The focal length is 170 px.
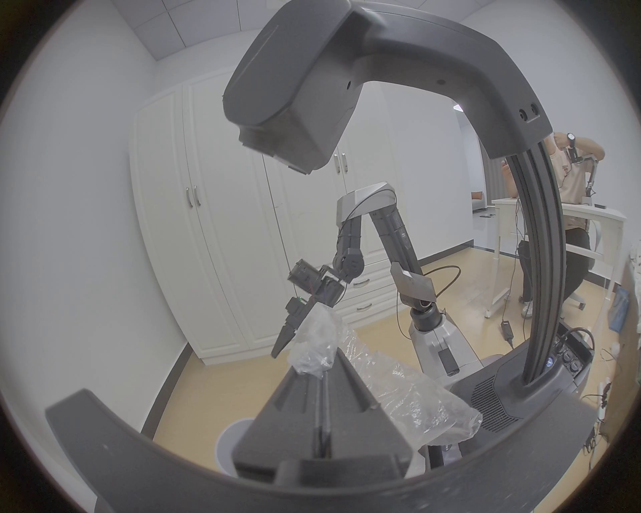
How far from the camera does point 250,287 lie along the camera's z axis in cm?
91.0

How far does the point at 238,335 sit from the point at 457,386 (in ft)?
3.560

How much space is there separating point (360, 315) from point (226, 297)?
2.786 ft

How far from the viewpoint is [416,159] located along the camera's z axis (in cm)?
148.2

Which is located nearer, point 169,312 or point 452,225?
point 169,312

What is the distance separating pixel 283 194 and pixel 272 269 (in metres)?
0.395

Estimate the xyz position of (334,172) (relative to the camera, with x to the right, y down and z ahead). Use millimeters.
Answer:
(76, -457, 886)

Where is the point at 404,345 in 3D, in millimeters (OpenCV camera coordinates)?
(503, 527, 897)

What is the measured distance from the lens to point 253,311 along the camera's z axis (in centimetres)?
94.1

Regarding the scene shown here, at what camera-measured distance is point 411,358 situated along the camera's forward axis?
79.3 cm

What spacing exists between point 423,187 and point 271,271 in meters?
1.708

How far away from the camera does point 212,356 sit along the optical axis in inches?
37.06

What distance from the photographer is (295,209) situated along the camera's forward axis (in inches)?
34.74

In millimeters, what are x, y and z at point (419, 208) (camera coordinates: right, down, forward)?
(1052, -509, 1637)

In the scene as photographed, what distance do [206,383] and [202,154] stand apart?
4.424 feet

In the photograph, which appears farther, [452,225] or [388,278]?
[452,225]

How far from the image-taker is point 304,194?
877 mm

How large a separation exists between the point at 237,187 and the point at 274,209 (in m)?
0.224

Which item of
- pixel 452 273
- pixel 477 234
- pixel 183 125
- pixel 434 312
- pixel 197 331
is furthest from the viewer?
pixel 477 234

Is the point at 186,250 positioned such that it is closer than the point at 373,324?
Yes

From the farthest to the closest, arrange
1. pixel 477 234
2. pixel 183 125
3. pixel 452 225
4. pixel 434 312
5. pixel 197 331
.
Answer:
pixel 477 234 → pixel 452 225 → pixel 197 331 → pixel 183 125 → pixel 434 312

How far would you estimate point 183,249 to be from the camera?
30.93 inches

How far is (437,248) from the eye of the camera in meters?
1.844
